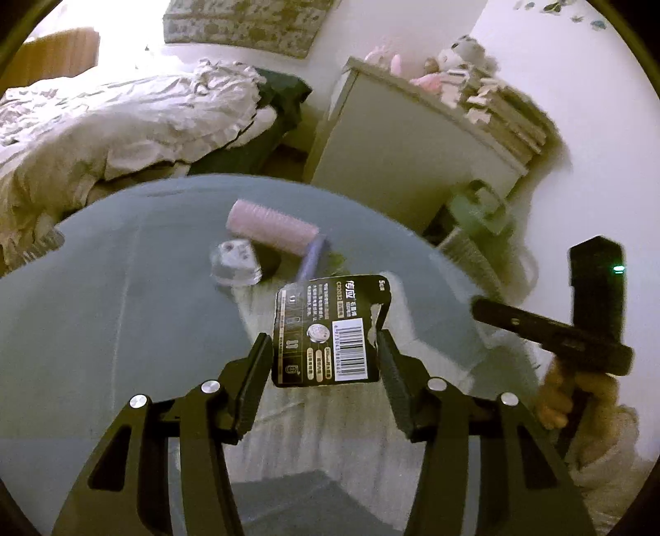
Operator: Can you tell if point (392, 452) is more than 10 inches away from the camera?
Robot: no
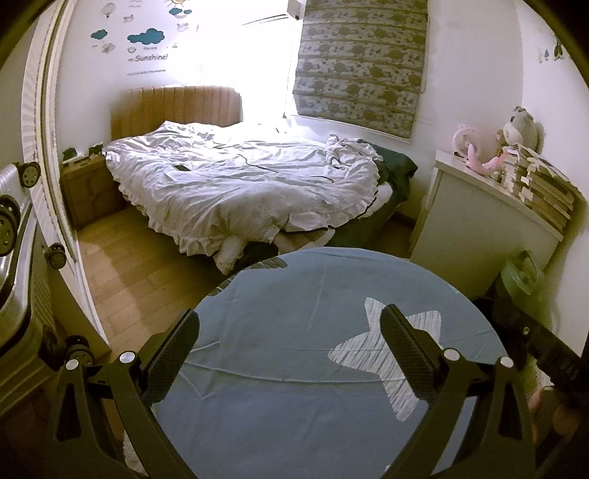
Operator: Can you tell if point (296, 61) is more than 200 inches away from the camera?
Robot: no
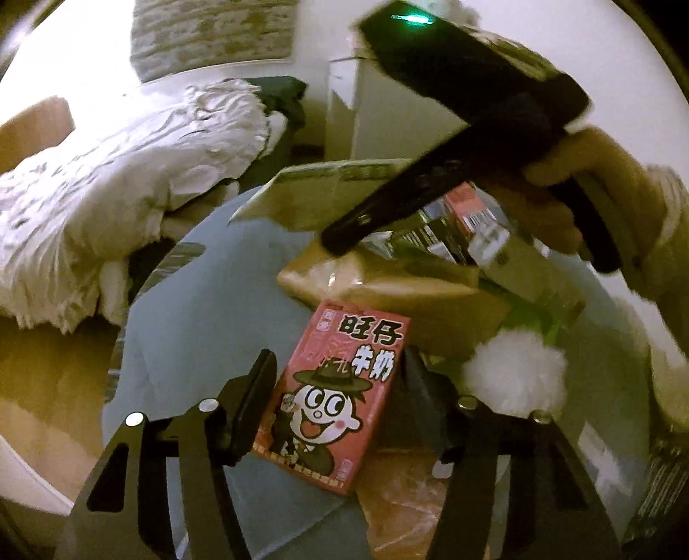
Operator: Can you tell if point (199, 377) is more than 7.3 inches away from the camera?
Robot: no
